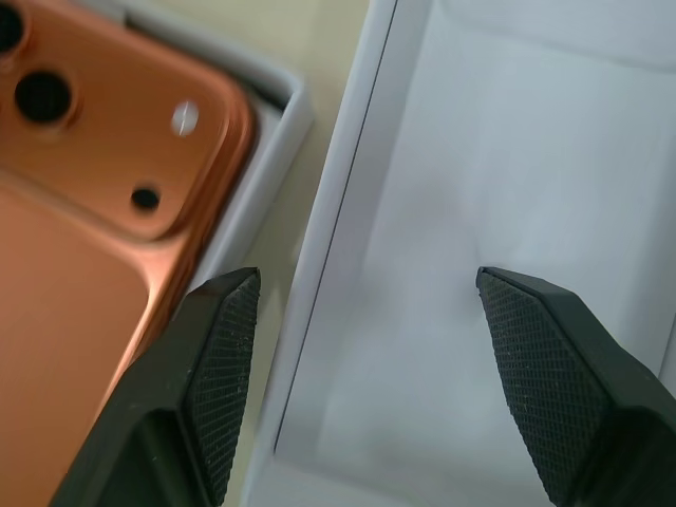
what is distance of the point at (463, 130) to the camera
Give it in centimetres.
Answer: About 11.2 cm from the camera.
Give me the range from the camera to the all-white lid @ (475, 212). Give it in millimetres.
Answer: The depth is 110 mm.
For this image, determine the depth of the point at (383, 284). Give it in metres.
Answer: Estimated at 0.111 m.
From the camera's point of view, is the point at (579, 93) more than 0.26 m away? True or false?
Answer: false
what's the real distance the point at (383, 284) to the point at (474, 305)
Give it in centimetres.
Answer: Just about 2.4 cm.
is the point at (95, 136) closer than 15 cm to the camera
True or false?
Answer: true
